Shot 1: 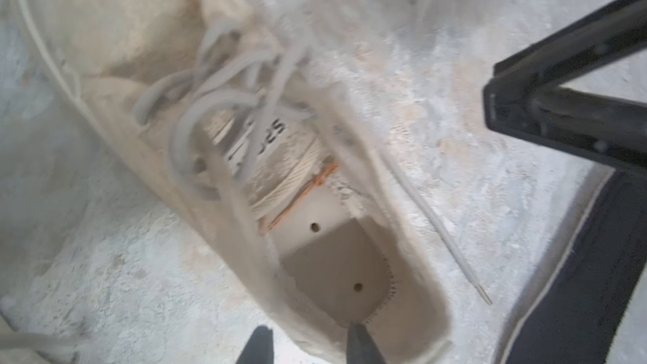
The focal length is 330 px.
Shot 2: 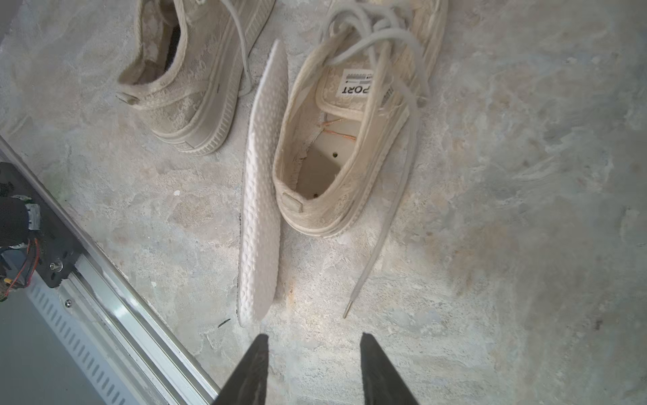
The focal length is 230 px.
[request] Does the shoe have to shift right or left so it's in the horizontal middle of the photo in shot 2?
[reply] right
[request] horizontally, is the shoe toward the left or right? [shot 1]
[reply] right
